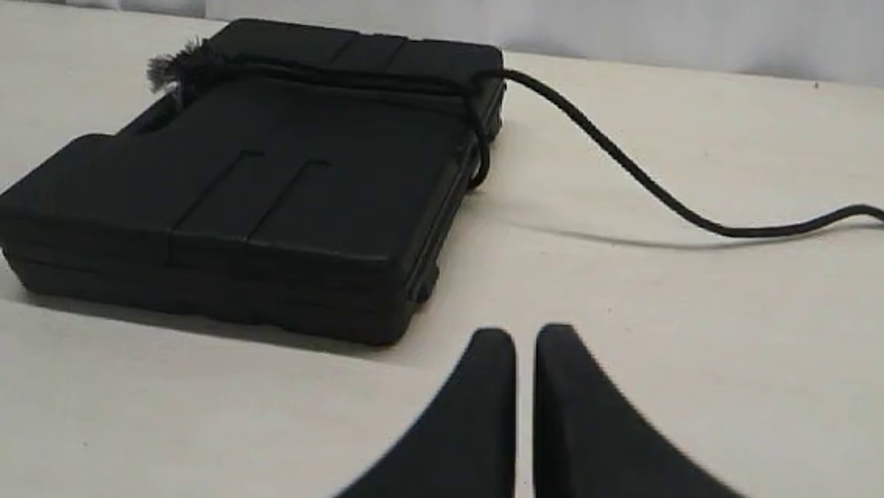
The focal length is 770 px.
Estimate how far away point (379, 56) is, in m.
0.53
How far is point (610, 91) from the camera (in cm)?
65.7
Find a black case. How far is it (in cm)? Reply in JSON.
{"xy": [286, 203], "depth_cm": 38.1}
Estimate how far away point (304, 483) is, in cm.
31.4
